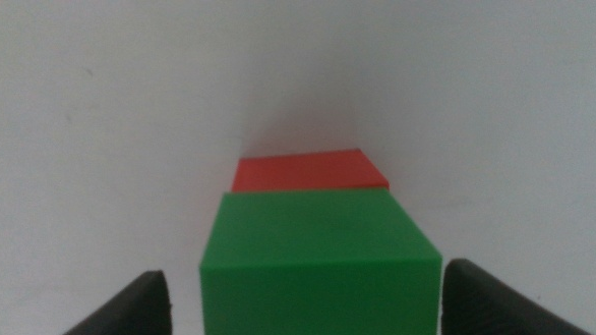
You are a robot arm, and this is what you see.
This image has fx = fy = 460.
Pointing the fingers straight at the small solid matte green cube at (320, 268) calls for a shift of 0.0 inches to the right and 0.6 inches up.
